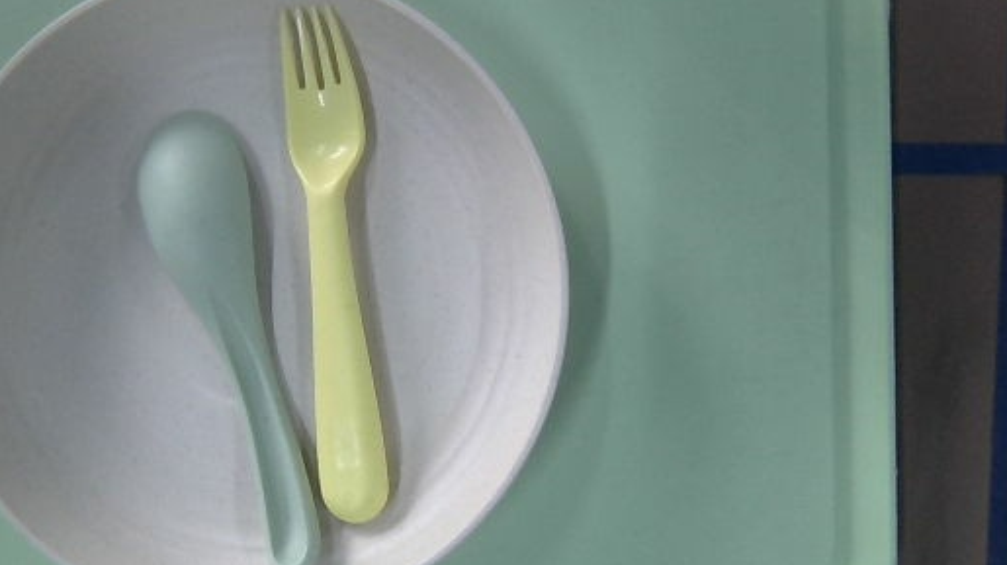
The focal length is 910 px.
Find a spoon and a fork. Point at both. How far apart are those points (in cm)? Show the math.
Spoon: pixel (194, 174), depth ≈ 28.4 cm
Fork: pixel (319, 79), depth ≈ 28.7 cm
Offset in the image plane ≈ 4.9 cm
Depth offset = 28.7 − 28.4 = 0.3 cm
Straight-line distance = √(offset in the image plane² + depth offset²) = √(4.9² + 0.3²) = 4.9 cm
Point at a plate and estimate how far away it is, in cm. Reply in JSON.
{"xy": [85, 391], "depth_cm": 29.9}
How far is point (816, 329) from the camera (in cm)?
28.5
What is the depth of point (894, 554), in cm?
27.2
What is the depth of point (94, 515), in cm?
29.2
